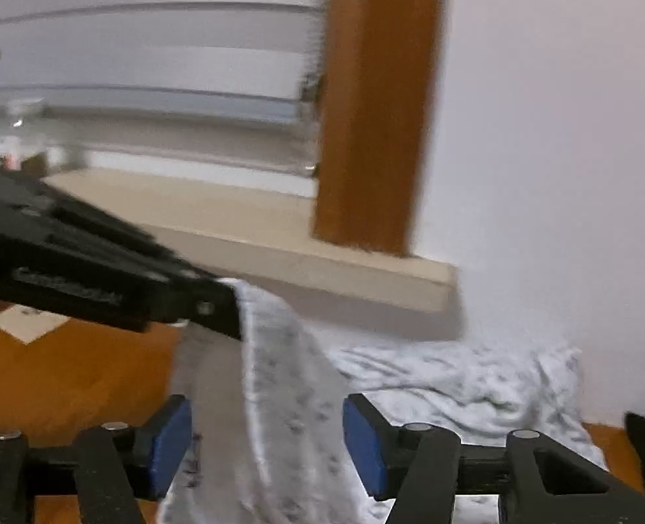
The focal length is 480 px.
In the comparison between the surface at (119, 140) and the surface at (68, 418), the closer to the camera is the surface at (68, 418).
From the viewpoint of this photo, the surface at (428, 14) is 29.7 cm away.
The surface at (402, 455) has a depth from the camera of 9.2 cm.
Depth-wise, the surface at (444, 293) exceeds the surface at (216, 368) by 15.2 cm.
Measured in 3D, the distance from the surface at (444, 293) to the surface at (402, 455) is 25.2 cm.
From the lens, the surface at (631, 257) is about 32.9 cm away.
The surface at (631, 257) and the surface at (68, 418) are 43.2 cm apart.
